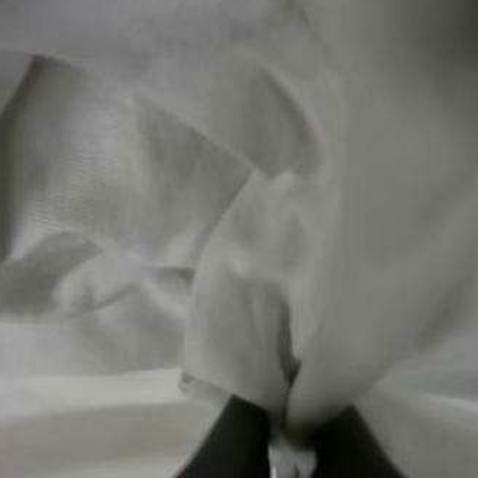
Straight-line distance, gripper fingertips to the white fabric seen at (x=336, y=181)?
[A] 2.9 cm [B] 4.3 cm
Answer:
[B] 4.3 cm
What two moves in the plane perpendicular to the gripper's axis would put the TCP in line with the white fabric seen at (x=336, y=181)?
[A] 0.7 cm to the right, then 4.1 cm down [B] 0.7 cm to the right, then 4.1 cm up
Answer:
[B] 0.7 cm to the right, then 4.1 cm up
